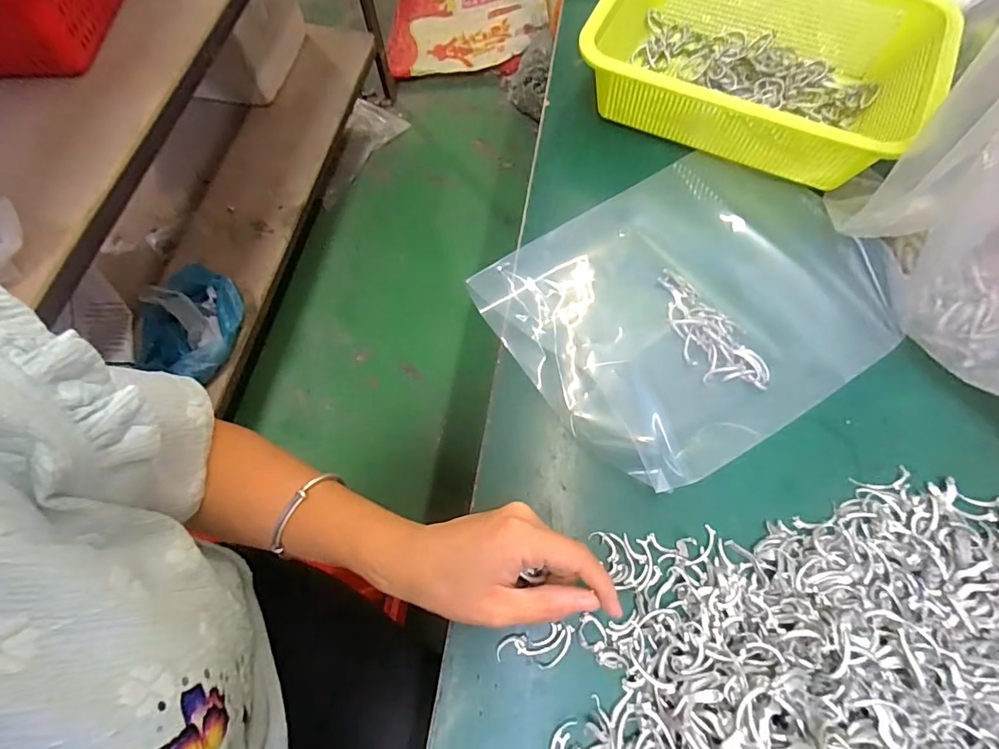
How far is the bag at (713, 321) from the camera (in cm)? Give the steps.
Opposite edges: (572, 434), (879, 240)
True size ≈ 28.6 cm
Size in the image = sqrt((879 - 572)^2 + (434 - 240)^2) = 363 px
Focal length ≈ 490 px
Distance from the camera = focal length * true size / size in the image = 490 * 28.6 / 363 = 38.6 cm
